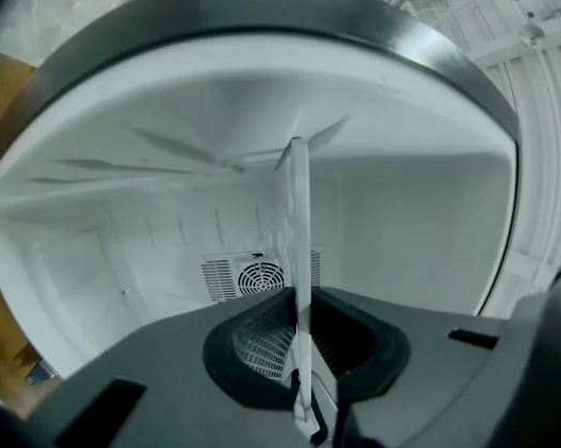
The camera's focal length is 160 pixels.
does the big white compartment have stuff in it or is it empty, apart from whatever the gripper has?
it looks empty
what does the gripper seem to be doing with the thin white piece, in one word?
holding
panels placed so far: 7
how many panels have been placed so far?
7 panels
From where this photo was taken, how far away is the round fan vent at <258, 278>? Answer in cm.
approximately 26.0 centimeters
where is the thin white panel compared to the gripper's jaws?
the thin white panel is between the gripper's two black jaws.
